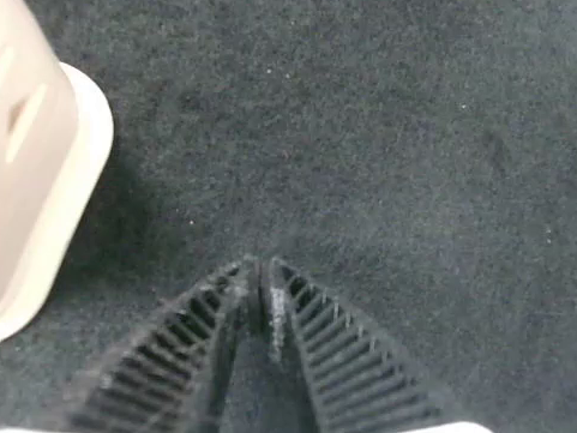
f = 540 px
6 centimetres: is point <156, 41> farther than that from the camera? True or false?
True.
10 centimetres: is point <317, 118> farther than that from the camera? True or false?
True.
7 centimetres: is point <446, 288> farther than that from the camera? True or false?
True.
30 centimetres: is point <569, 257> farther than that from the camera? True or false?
False.
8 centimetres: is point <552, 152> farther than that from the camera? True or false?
True.
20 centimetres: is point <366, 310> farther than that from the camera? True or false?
False.
